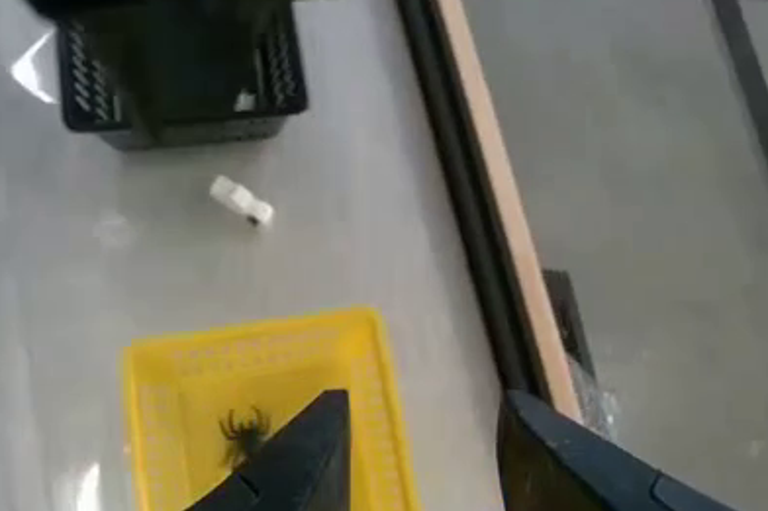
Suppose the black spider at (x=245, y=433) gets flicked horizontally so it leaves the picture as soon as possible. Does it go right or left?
left
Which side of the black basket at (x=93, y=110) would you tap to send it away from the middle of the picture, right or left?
right
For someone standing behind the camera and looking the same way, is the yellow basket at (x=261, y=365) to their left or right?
left
